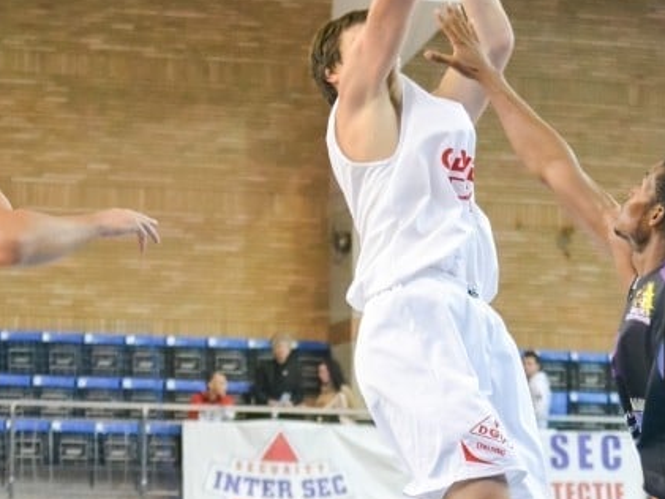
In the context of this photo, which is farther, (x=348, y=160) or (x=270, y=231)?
(x=270, y=231)

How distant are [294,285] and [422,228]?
22.8 meters

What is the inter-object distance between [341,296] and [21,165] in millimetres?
4776

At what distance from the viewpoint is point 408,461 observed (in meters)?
6.69

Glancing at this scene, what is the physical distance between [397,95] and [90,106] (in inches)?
889

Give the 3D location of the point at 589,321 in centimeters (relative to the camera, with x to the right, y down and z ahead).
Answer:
(372, 104, 2970)

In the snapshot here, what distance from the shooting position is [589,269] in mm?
29872

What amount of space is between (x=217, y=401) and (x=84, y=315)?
4.38 metres

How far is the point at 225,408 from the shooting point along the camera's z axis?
77.9 feet

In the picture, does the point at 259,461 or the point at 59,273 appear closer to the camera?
the point at 259,461

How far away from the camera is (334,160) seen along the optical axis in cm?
704

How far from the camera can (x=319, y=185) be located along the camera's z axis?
3001 cm

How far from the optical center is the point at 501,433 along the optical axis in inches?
258

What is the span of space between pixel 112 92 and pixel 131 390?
481 centimetres

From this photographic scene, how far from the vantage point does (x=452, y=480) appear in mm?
6479

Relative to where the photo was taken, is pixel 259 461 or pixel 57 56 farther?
pixel 57 56

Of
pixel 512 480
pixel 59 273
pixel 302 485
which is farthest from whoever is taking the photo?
pixel 59 273

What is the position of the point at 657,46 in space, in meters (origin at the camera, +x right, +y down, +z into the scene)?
(4.83, -3.02, 30.43)

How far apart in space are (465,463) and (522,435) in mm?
328

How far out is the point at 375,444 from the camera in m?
22.9

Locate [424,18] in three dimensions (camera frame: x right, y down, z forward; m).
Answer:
(1.18, -3.00, 26.68)

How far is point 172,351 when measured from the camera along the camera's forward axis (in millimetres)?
27642

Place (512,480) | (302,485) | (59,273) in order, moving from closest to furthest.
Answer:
(512,480) → (302,485) → (59,273)
